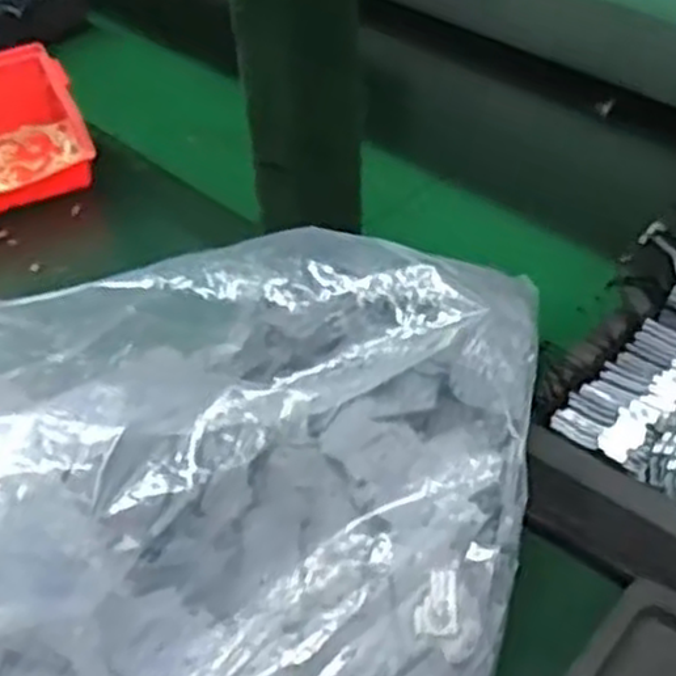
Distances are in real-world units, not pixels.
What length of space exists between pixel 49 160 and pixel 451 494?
510 mm

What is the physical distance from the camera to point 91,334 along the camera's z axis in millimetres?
484

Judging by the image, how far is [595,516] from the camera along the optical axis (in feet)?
1.403

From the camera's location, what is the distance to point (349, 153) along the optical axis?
536 millimetres

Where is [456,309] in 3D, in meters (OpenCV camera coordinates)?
(0.052, -0.013, 0.419)

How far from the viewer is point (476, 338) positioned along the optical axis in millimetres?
401

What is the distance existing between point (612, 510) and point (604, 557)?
25 mm

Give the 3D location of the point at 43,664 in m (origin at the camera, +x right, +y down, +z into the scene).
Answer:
(-0.109, 0.122, 0.377)

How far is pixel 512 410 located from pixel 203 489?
13.9 cm

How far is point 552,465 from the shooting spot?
0.432m

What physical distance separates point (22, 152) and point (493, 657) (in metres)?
0.581

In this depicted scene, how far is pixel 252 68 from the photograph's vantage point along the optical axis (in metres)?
0.490

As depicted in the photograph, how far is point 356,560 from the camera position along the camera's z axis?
36.2 cm

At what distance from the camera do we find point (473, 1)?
3.516 ft

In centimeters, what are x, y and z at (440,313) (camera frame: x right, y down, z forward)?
(4.6, -1.1, 42.1)

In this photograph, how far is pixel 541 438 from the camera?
43.7 cm
